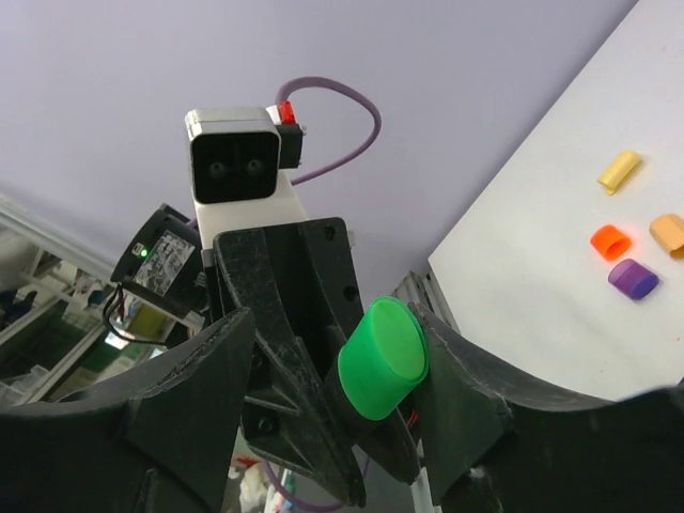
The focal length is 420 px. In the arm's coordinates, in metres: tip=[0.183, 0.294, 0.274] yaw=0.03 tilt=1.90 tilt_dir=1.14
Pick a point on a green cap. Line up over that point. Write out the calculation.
Green cap: pixel (383, 358)
Going straight down, the gripper lands: below the image
Error right in the image ≈ 0.014 m
Error up in the image ≈ -0.038 m, after correcting for the viewing angle (in raw pixels, the point is above the landing spot)
Image right, in the arm's axes = (cos(yaw), sin(yaw)) = (cos(0.03), sin(0.03)) = (1.000, 0.030)
Image up, in the arm's axes = (-sin(yaw), cos(yaw)) = (-0.030, 1.000)
Move = error right · image right + error up · image up = 0.014 · (1.000, 0.030) + (-0.038) · (-0.030, 1.000) = (0.015, -0.038) m
Goal = tip + move = (0.183, 0.294) + (0.015, -0.038) = (0.198, 0.256) m
Distance to move = √(0.015² + (-0.038)²) = 0.041 m
Lined up to begin with (within 0.02 m)? 0.041 ≥ 0.02, so no
